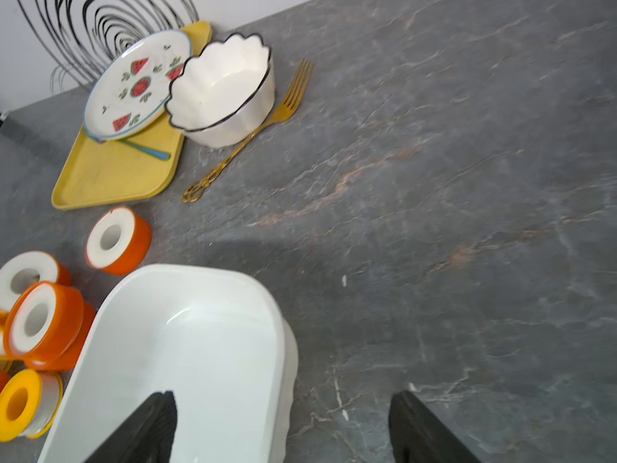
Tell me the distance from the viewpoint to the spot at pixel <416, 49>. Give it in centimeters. 32.1 cm
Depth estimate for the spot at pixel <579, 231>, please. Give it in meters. 0.212 m
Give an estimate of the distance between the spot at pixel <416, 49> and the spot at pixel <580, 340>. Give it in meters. 0.277 m
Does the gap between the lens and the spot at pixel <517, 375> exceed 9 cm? yep
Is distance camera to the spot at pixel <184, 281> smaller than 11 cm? nope
